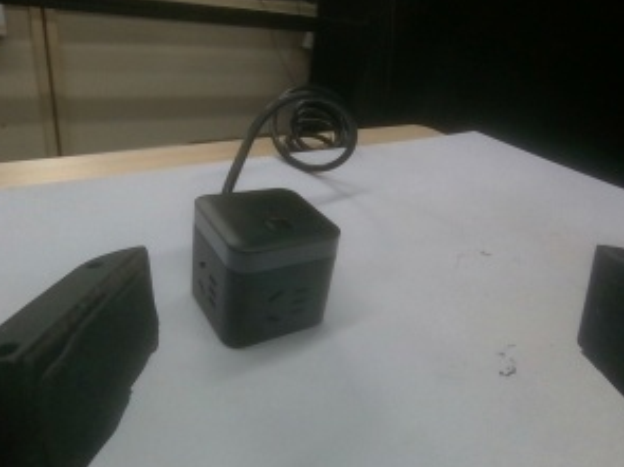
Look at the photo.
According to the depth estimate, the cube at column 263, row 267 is 208 millimeters from the camera.
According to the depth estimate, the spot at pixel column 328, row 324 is 253 millimeters from the camera.
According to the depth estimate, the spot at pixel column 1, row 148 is 1304 millimeters from the camera.
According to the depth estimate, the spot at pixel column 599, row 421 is 220 millimeters from the camera.
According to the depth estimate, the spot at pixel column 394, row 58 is 1364 millimeters from the camera.
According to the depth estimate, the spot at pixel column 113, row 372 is 70 millimeters from the camera.
